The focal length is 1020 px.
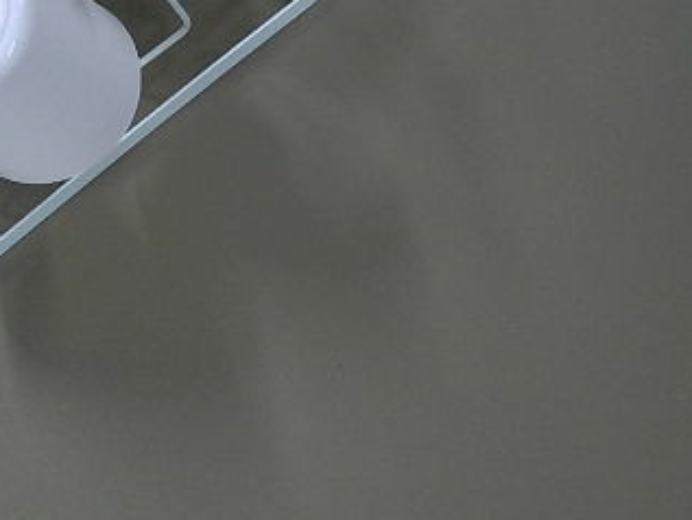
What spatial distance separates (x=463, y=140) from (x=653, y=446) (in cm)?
14.8

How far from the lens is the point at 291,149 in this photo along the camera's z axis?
452mm

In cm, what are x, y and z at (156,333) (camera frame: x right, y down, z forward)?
(-8.3, 3.2, 44.6)

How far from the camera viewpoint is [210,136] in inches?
17.97

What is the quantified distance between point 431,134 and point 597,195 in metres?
0.07

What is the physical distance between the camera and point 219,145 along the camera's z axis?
17.93 inches

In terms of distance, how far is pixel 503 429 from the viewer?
42.9 cm

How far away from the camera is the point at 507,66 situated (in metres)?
0.45

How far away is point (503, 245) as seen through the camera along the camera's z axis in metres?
0.44

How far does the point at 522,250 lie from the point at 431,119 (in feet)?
0.23

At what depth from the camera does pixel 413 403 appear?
43.4 centimetres

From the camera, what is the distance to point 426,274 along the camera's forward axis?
17.33 inches

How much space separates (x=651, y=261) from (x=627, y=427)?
0.07m

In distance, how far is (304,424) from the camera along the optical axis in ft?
1.43

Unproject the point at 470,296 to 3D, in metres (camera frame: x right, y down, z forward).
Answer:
(0.053, 0.015, 0.437)

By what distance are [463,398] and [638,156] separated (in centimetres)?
12.8

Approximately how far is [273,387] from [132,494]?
0.248 feet

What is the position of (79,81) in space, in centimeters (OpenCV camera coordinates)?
(-8.9, -6.0, 33.3)
